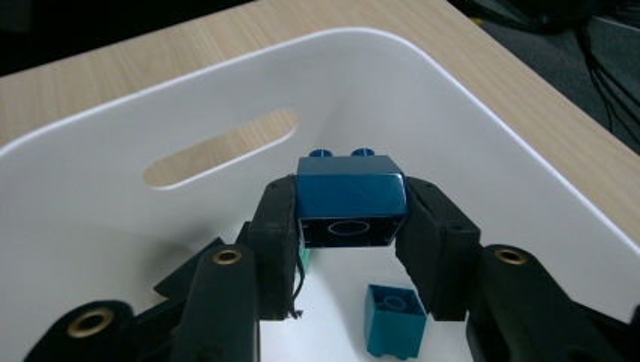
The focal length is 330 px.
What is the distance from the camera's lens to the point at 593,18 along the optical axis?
142.5 centimetres

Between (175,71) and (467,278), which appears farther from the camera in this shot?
(175,71)

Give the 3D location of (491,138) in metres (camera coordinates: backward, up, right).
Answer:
(-0.127, 0.016, 0.067)

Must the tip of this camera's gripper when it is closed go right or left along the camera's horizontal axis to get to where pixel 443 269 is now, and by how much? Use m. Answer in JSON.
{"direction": "right", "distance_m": 0.018}

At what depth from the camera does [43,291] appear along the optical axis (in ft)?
0.395

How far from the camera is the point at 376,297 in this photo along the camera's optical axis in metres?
0.216

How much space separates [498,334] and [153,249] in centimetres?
18.8

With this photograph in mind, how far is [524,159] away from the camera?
11.8 cm

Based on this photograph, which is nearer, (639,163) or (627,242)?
(627,242)

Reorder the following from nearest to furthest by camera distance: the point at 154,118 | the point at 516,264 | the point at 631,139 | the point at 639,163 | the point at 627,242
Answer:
1. the point at 516,264
2. the point at 627,242
3. the point at 154,118
4. the point at 639,163
5. the point at 631,139

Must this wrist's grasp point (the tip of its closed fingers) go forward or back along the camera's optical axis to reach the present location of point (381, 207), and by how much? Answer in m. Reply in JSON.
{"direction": "back", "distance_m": 0.031}

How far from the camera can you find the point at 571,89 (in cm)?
122.1

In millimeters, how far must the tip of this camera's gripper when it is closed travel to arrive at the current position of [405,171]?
84

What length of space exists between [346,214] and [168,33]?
14.81 inches

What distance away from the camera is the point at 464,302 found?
7.4 cm

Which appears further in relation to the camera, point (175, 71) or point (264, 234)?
point (175, 71)

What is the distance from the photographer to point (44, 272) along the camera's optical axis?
0.123 metres

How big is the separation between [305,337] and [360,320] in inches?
1.48

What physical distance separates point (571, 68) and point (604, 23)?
1.233 ft

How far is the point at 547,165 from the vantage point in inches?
4.44

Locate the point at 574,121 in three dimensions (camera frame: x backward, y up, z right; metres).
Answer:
(-0.316, 0.057, 0.248)

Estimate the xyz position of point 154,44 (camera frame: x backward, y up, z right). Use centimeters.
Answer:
(-35.5, 14.8, -18.0)

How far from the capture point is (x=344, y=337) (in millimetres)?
215

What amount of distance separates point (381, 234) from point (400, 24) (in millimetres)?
358

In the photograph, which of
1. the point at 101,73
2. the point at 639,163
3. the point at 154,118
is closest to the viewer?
the point at 154,118

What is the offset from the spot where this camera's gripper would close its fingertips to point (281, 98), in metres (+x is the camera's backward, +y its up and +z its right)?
(-0.048, 0.047, -0.027)

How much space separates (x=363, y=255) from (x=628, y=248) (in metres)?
0.158
